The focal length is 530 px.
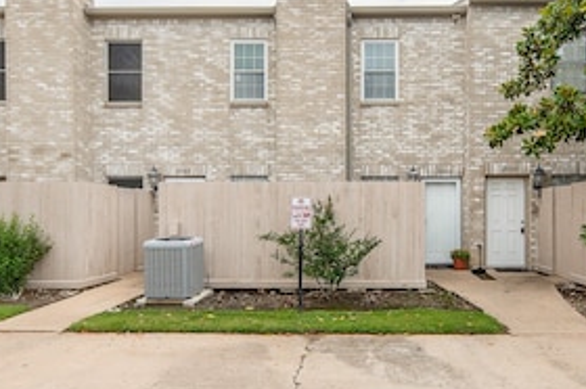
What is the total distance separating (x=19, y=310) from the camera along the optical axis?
9570 millimetres

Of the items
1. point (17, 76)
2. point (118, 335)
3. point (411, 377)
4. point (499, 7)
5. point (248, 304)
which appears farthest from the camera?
point (17, 76)

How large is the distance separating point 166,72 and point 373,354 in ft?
36.0

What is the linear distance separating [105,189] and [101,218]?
2.04 ft

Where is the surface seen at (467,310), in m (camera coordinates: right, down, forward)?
(2.85, 1.88, 8.25)

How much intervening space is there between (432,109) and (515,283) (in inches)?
199

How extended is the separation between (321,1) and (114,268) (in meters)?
8.01

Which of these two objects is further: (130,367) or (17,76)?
(17,76)

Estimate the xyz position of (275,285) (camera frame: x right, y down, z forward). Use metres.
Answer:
(-0.21, 1.73, 10.54)

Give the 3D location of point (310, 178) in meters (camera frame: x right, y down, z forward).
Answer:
(0.59, -0.41, 13.81)

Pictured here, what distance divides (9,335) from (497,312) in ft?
22.9

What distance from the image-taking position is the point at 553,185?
1240 centimetres

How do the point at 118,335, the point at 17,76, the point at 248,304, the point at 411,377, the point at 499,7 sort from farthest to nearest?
the point at 17,76 → the point at 499,7 → the point at 248,304 → the point at 118,335 → the point at 411,377

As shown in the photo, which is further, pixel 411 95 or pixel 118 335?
pixel 411 95

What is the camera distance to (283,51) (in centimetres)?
1389

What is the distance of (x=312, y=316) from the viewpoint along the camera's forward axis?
26.9ft

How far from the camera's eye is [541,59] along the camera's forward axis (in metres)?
9.23

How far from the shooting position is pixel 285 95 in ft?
45.7

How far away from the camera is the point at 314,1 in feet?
44.9

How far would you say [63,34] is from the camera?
14802mm

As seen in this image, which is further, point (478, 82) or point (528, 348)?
point (478, 82)

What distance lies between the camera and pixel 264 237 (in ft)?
32.4

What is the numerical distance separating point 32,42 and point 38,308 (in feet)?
26.5
